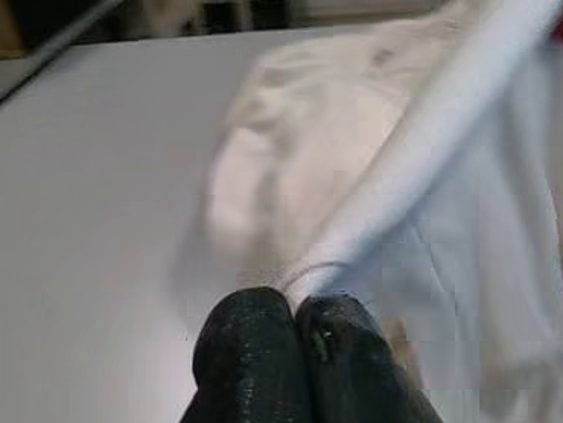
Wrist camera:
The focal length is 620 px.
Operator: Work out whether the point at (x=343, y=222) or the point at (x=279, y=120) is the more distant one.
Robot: point at (x=279, y=120)
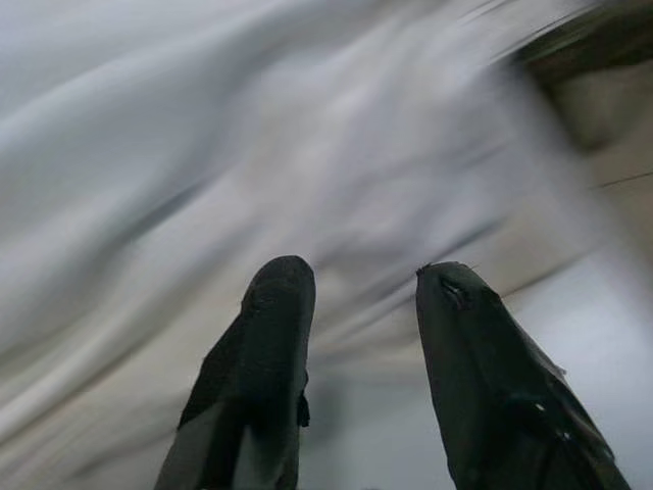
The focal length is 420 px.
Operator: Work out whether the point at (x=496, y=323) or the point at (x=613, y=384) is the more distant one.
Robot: point at (x=613, y=384)
